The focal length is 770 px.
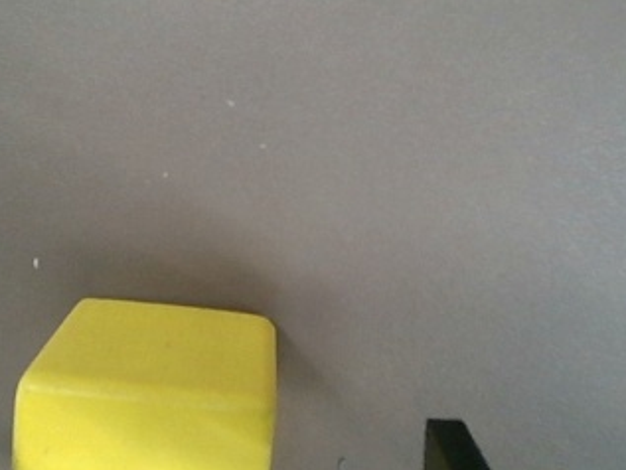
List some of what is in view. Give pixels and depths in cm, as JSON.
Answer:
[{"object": "block", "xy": [143, 463], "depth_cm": 13.9}]

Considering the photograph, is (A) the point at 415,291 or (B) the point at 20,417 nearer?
(B) the point at 20,417

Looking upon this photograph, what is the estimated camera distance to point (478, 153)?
0.609ft

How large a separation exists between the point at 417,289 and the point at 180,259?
0.06m

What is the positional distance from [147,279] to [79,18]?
0.07 metres

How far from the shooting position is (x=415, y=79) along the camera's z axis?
18.1cm

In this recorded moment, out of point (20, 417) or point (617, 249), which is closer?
point (20, 417)

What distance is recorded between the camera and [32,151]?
0.586ft

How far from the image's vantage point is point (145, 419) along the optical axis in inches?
5.43

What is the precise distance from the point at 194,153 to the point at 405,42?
0.06 m

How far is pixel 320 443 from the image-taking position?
0.657ft

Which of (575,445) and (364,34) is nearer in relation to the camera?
(364,34)

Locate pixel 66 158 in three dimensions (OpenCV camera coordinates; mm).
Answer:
(-60, -18, 180)

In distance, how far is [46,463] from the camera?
0.452 ft

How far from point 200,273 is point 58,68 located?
2.37 inches

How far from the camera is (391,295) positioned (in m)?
0.19

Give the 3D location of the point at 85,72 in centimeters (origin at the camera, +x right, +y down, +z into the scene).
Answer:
(-5.4, -3.9, 17.5)

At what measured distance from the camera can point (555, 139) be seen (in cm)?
18.6
